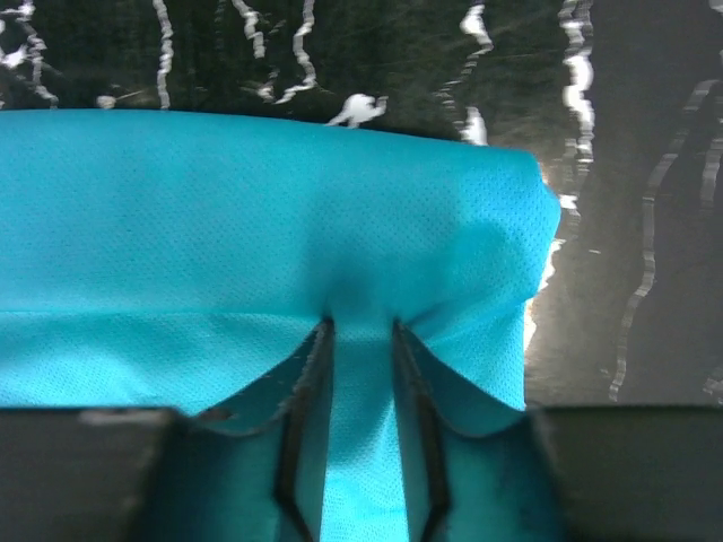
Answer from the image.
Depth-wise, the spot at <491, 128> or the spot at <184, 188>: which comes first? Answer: The spot at <184, 188>
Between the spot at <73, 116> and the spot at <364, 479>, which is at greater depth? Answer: The spot at <364, 479>
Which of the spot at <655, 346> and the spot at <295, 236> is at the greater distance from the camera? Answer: The spot at <655, 346>
